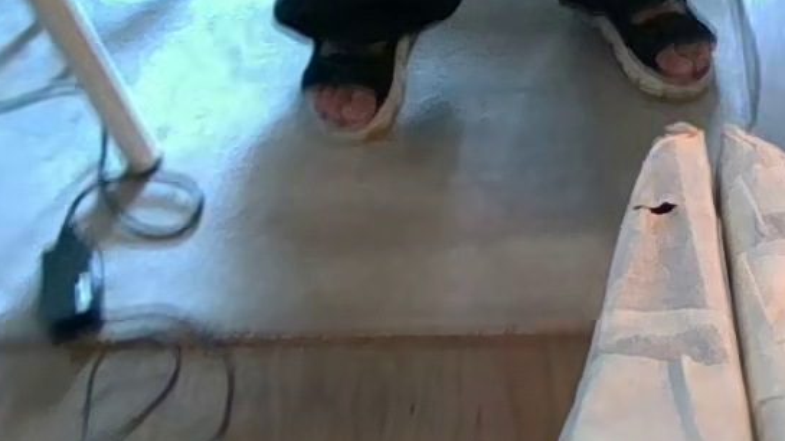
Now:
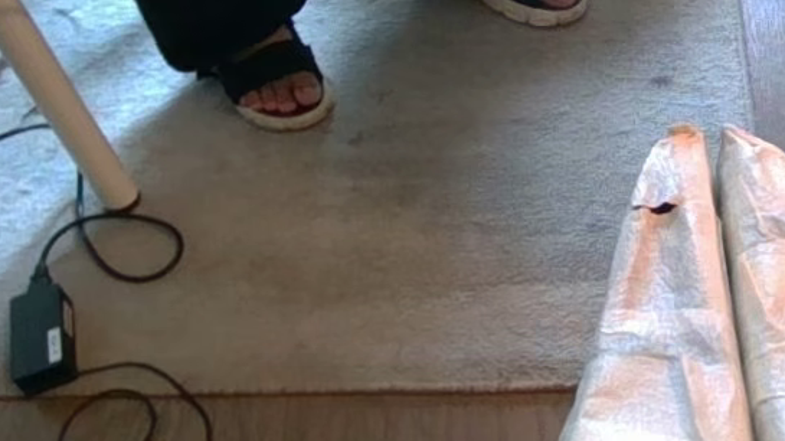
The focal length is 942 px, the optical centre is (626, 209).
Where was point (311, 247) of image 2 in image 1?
[326, 203]
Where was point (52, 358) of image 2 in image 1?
[81, 307]
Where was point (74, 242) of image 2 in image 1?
[97, 202]
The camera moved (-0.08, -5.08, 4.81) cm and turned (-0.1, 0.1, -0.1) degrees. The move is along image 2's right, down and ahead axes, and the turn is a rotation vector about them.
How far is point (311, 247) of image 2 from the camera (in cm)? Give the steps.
Match in image 1: (326, 203)
Lens distortion: small
Corrected for the turn = (326, 203) rotated by (0.1, -0.1, 0.1) degrees = (324, 201)
Parallax in y = 201 - 247 = -46 px
Pixels from centre = 201 - 209 = -8 px
Depth = (focal length × move down - pixels from centre × move ahead) / parallax = (942 × (-5.08) - (-8) × 4.81) / (-46) = (-4785.36 - (-38.48)) / (-46) = -4746.88 / (-46) = 103.2 cm
